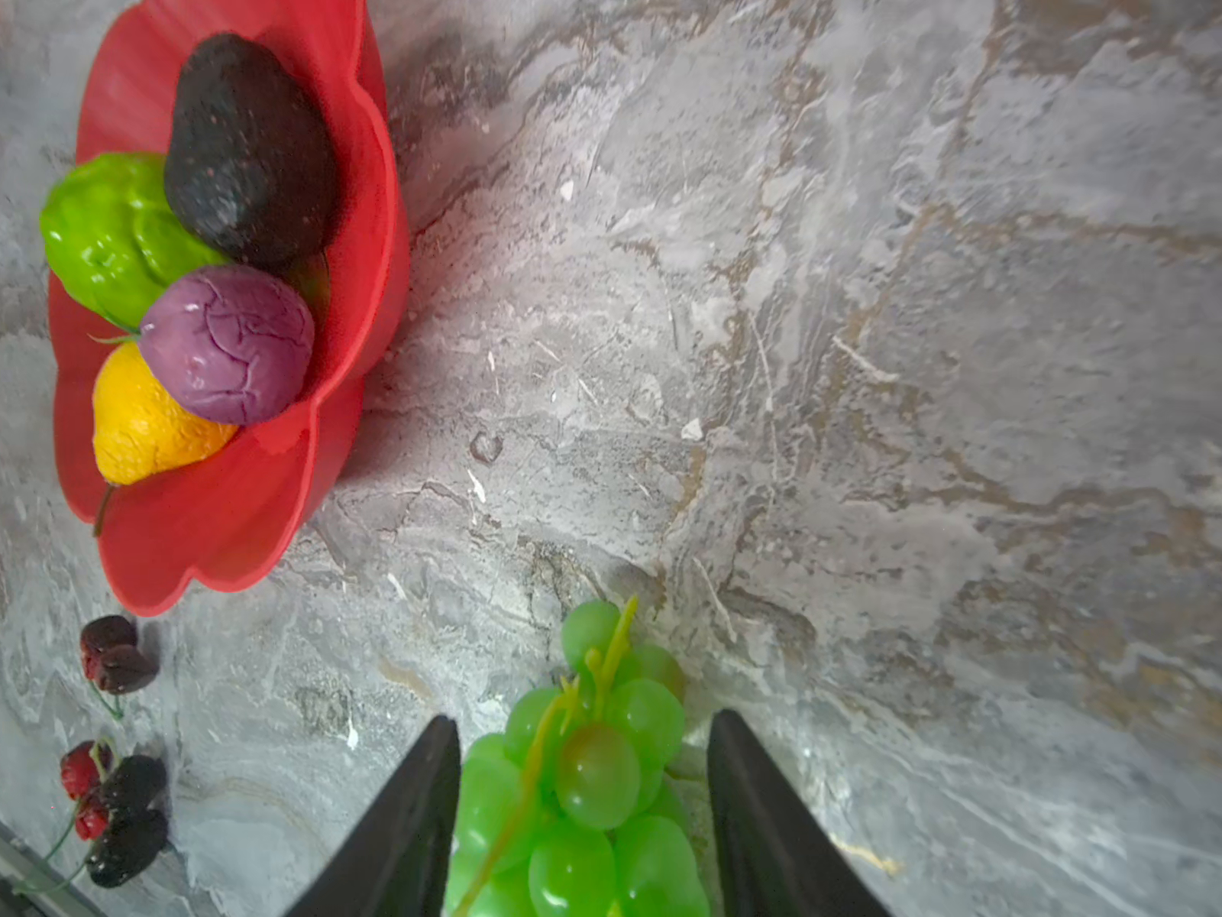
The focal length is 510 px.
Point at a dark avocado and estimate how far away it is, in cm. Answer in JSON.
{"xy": [249, 160], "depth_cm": 18.2}
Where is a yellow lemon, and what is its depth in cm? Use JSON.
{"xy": [152, 437], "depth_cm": 21.6}
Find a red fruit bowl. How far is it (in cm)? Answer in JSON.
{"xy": [208, 520], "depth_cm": 22.7}
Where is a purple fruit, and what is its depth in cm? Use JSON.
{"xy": [228, 326], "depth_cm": 18.8}
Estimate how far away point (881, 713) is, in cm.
12.1
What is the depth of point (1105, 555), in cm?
10.3
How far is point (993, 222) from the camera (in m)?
0.114
